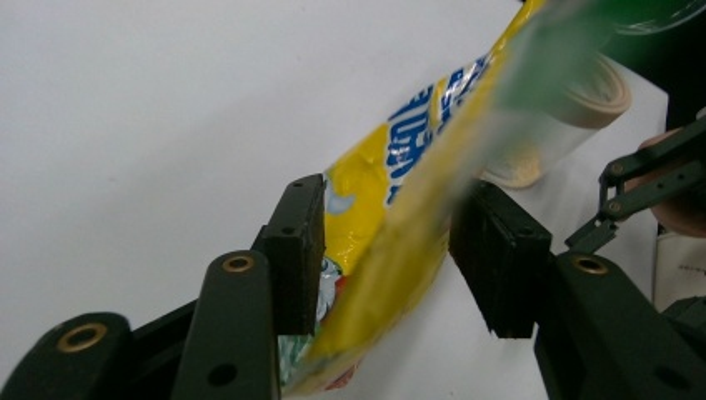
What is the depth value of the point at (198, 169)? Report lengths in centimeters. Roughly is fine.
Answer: 22 cm
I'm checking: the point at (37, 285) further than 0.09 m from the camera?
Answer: Yep
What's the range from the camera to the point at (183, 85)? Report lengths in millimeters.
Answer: 252 mm
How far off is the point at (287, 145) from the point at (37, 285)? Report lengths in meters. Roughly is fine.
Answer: 0.15 m
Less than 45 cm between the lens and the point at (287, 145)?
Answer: Yep
